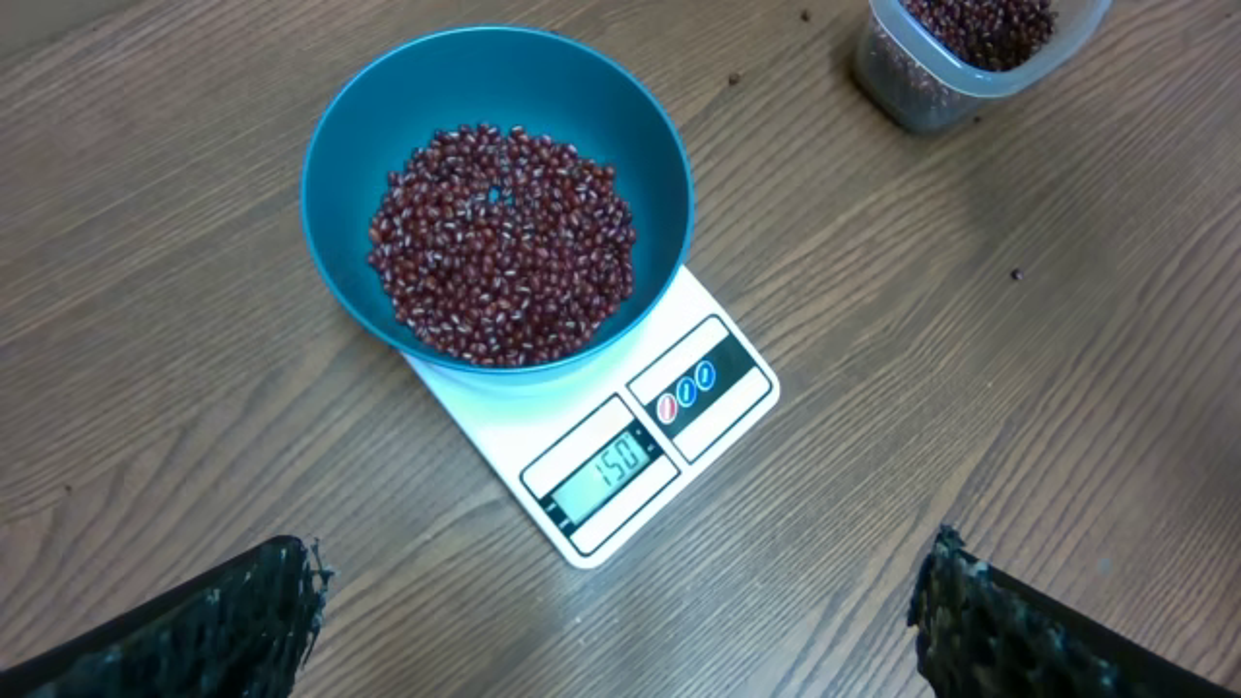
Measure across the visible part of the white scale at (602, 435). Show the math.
Physical size ~ 15.1 cm
Edges: (494, 468), (710, 294)
Size in pixels = sqrt((710 - 494)**2 + (468 - 294)**2) = 277 px
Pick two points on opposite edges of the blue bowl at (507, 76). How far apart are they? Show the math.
Physical size ~ 16.7 cm
Edges: (301, 200), (693, 200)
Size in pixels = 693 - 301 = 392 px
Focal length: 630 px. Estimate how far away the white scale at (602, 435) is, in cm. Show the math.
Depth = focal length * physical size / size in pixels = 630 * 15.1 / 277 = 34.3 cm
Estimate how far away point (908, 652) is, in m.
0.34
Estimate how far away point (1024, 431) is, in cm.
38.6
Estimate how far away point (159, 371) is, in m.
0.33
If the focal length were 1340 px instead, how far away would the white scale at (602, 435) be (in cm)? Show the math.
Depth = focal length * physical size / size in pixels = 1340 * 15.1 / 277 = 73.0 cm
